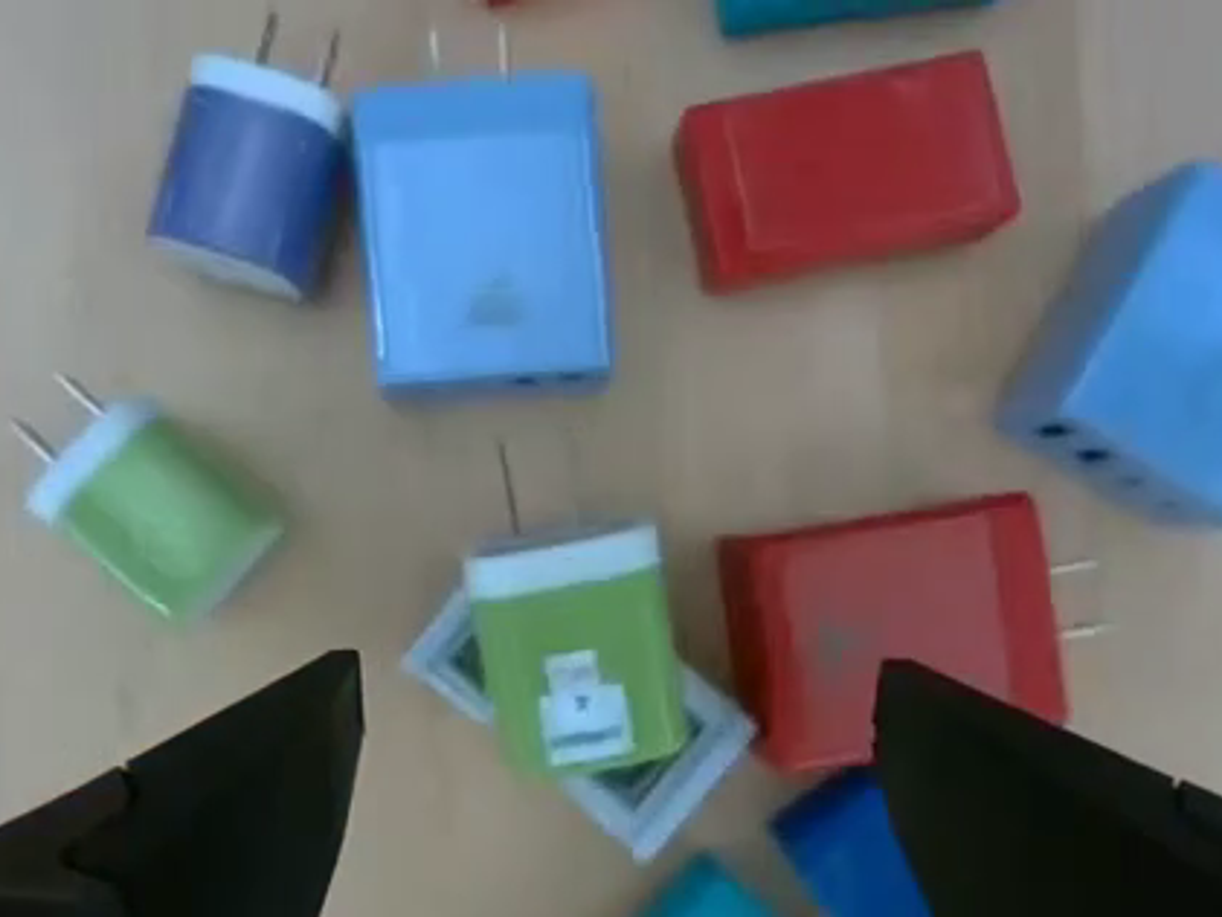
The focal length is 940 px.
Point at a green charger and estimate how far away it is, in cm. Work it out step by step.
Location: (146, 503)
Endpoints: (85, 549), (185, 436)
Size in pixels = sqrt((185 - 85)^2 + (549 - 436)^2) = 151 px
True size: about 2.7 cm
Distance from the camera = focal length * true size / size in pixels = 940 * 2.7 / 151 = 16.8 cm
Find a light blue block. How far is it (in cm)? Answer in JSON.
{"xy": [1208, 317], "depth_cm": 17.9}
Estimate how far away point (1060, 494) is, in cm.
20.5
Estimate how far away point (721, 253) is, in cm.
18.7
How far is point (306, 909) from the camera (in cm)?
8.9
